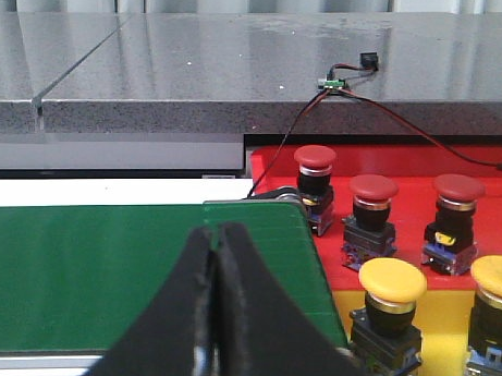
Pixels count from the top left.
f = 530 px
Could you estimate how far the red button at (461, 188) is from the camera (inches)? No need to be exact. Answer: 16 inches
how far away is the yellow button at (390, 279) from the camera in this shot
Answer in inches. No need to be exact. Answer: 12 inches
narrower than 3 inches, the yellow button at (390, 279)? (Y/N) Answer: Y
